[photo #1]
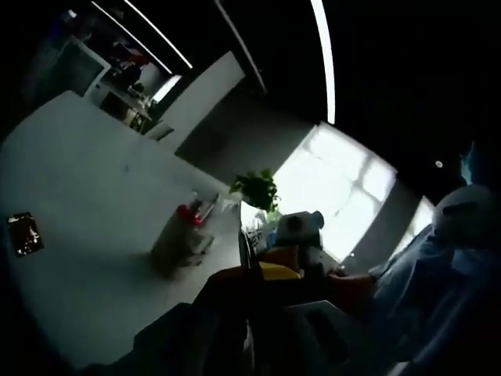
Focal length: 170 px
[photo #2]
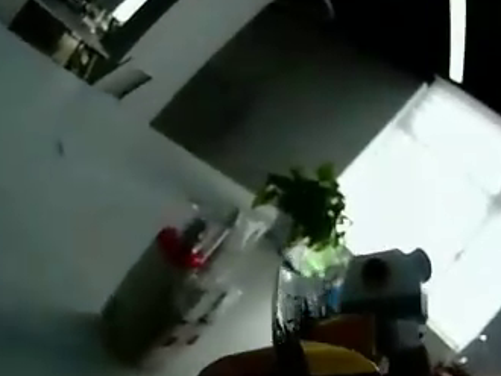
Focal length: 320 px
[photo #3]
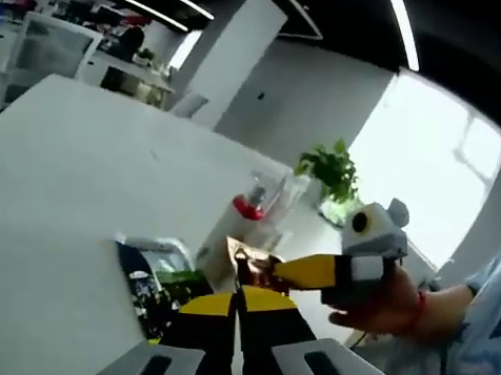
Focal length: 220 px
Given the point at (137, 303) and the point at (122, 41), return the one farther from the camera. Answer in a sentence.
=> I think the point at (122, 41).
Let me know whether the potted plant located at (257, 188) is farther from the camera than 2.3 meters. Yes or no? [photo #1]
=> no
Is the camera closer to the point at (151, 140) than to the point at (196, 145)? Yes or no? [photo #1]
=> yes
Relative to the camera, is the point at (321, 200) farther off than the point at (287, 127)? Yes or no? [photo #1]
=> no
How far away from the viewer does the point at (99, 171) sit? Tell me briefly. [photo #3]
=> About 0.34 meters from the camera.
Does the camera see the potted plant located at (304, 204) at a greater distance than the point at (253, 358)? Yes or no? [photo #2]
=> yes
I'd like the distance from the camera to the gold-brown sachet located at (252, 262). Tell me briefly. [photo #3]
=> Somewhere near 0.15 meters.
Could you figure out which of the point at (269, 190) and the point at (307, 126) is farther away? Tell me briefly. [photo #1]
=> The point at (307, 126), I'd say.
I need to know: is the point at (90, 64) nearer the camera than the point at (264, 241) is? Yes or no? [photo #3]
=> no
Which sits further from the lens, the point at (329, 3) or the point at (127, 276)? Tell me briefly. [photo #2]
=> the point at (329, 3)
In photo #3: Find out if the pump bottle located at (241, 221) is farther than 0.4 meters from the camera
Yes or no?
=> no
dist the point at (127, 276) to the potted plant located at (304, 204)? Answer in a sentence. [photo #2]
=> That's roughly 0.99 meters.
